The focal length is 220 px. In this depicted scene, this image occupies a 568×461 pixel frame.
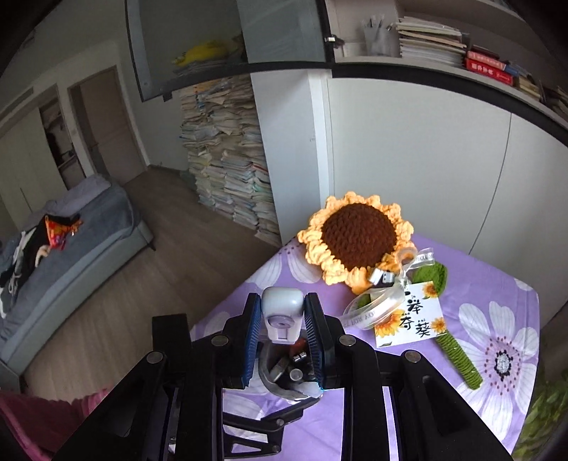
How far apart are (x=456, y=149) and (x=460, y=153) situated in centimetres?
1.6

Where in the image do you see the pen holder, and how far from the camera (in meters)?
[280,386], 0.166 meters

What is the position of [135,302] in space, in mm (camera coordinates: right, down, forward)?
(-853, 348, 1027)

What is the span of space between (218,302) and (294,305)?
0.960 metres

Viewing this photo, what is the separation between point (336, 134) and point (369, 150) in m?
0.117

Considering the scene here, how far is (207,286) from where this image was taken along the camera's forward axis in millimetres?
1072

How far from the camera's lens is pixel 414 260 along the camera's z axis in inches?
11.75

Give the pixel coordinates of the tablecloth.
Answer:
(497, 301)

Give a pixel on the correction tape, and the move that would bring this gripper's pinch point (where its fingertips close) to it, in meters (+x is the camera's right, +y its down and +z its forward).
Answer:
(282, 308), offset (-0.001, 0.000, -0.012)

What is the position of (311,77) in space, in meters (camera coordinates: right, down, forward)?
(0.081, -0.458, 0.478)

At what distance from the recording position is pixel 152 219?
170.1 cm

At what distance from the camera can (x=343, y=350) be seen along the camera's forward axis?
2.84 inches

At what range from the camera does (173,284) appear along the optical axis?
110.7 centimetres

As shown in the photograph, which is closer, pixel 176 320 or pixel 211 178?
pixel 176 320

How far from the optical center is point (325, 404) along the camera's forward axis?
217mm

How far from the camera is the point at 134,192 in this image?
237.2 centimetres

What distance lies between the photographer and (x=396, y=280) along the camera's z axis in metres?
0.285

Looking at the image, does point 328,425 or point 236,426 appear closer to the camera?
point 236,426

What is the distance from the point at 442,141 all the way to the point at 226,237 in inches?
48.50

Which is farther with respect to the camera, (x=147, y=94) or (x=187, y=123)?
(x=187, y=123)
